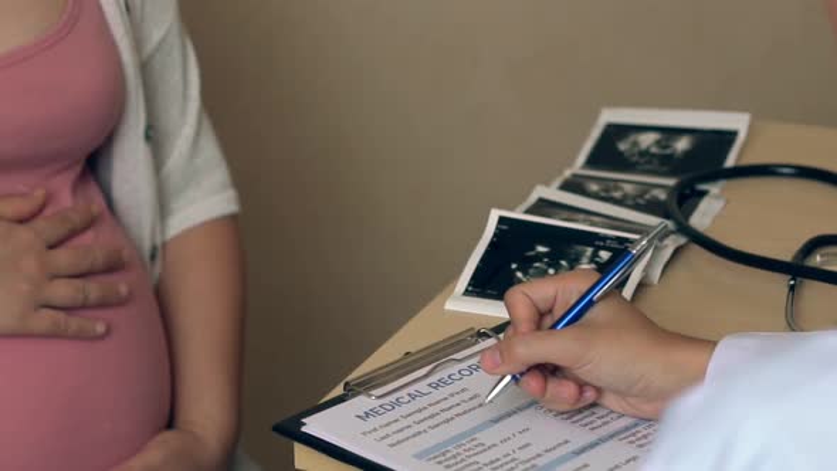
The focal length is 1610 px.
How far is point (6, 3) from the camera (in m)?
1.059
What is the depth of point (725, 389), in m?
0.634
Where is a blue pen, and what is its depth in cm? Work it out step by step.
Position in the image: (597, 291)
Edges: (485, 402), (667, 223)
Size in pixels = √((667 - 485)² + (402 - 223)²) = 255 px
Real size ≈ 14.2 cm
Distance = focal length × real size / size in pixels = 1610 × 14.2 / 255 = 89.7 cm
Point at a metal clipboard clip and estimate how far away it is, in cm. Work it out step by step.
Position in the image: (417, 365)
Edges: (346, 393), (494, 332)
Size in pixels = √((494 - 346)² + (393 - 332)²) = 160 px
Real size ≈ 9.1 cm
Distance = focal length × real size / size in pixels = 1610 × 9.1 / 160 = 91.6 cm
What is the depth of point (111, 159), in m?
1.145
